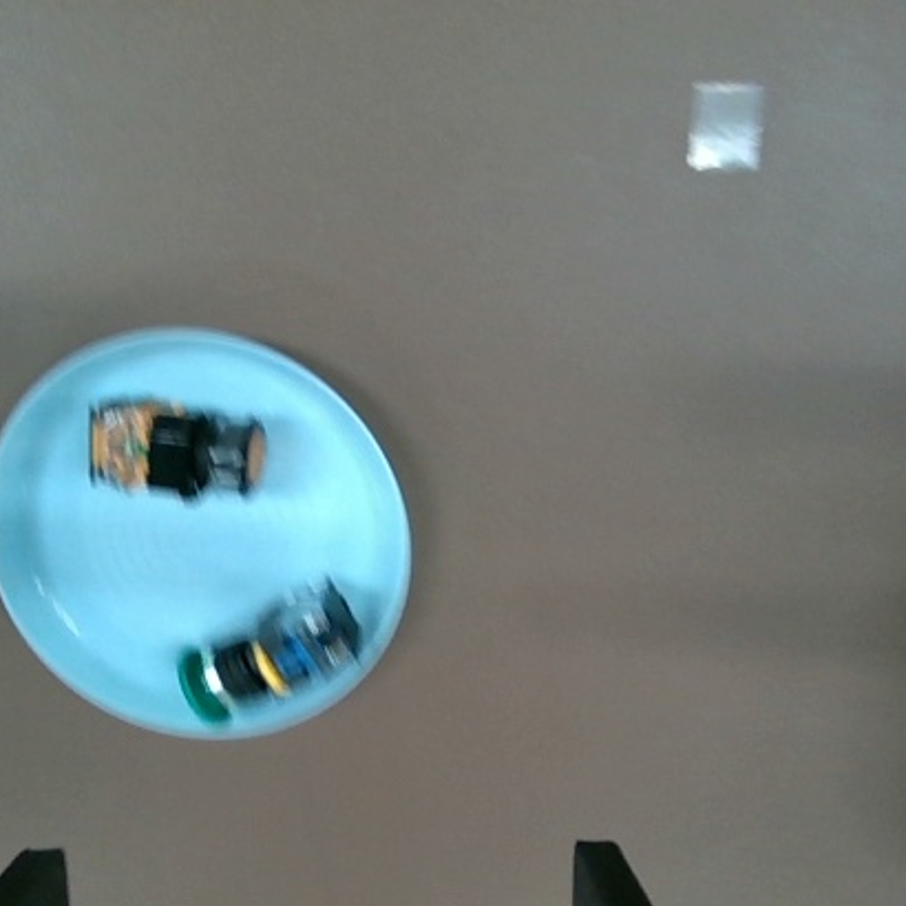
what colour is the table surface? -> The surface is a brownish grey.
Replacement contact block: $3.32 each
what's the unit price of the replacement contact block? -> The contact block costs $3.32 each.
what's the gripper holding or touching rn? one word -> Nothing
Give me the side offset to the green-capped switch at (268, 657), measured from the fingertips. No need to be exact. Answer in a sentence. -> The lateral move that lines the hand up with the green-capped switch at (268, 657) is 38 millimetres left.
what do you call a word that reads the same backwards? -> A palindrome
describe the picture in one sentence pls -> A slightly blurry view down onto a brownish-grey surface with a light blue round plate holding two small switch-like parts, a small shiny silvery square at upper right, and two dark gripper tips at the bottom edge.
